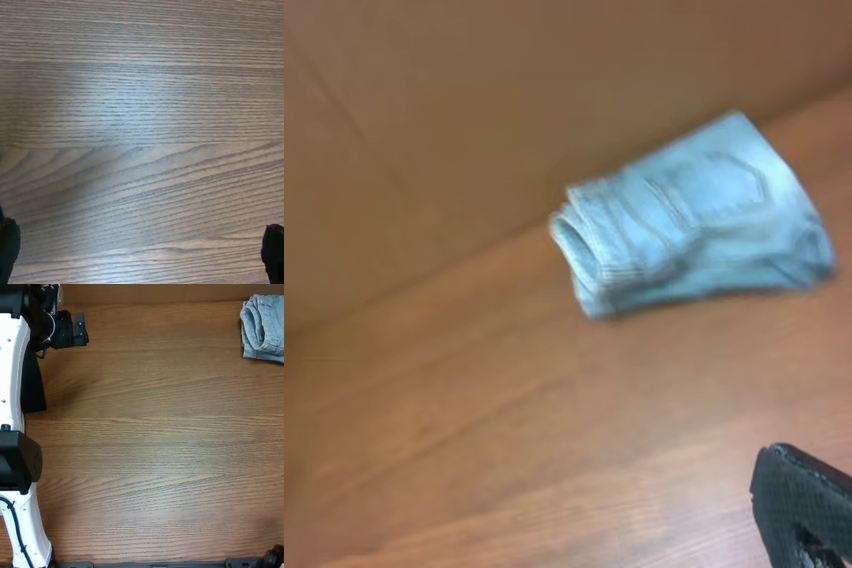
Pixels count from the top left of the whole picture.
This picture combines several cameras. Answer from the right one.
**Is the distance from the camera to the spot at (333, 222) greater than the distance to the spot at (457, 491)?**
yes

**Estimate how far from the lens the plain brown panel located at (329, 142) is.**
56.3cm

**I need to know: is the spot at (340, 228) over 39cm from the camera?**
yes

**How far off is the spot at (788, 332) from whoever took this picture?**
54.6cm

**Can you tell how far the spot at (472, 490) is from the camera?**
54.7cm

